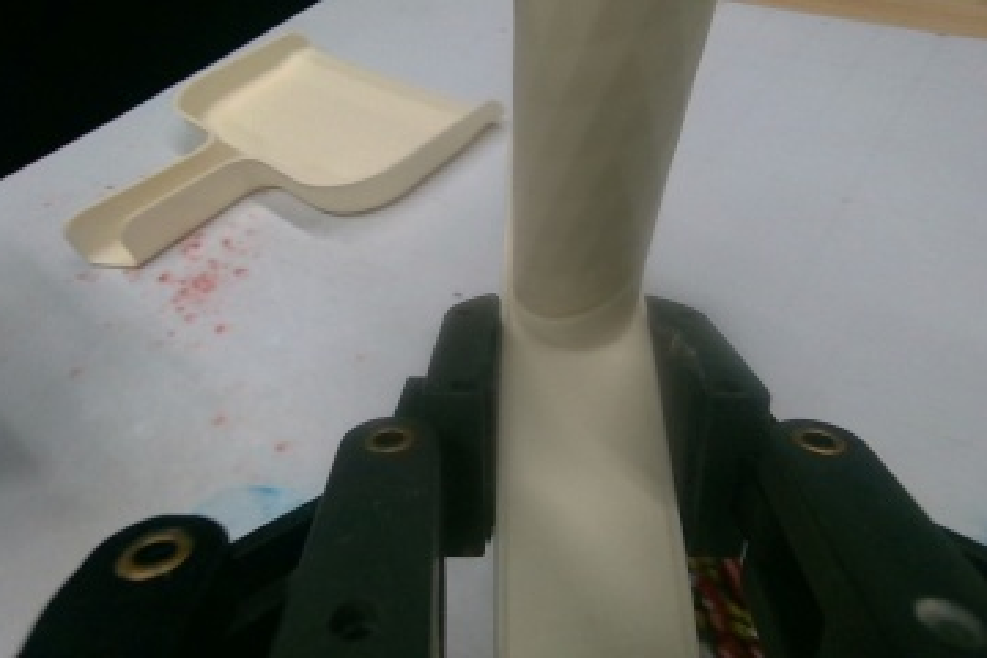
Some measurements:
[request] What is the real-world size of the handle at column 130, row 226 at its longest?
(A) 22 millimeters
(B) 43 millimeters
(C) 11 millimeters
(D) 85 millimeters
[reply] (D) 85 millimeters
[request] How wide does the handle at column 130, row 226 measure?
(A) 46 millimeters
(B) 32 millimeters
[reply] (B) 32 millimeters
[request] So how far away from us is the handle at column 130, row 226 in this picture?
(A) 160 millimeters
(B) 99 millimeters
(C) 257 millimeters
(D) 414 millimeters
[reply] (C) 257 millimeters
